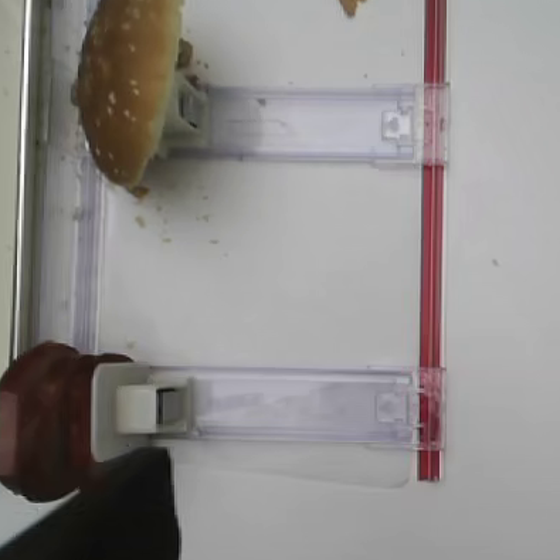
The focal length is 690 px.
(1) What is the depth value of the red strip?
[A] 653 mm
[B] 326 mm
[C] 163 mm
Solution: B
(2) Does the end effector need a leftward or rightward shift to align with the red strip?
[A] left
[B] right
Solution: B
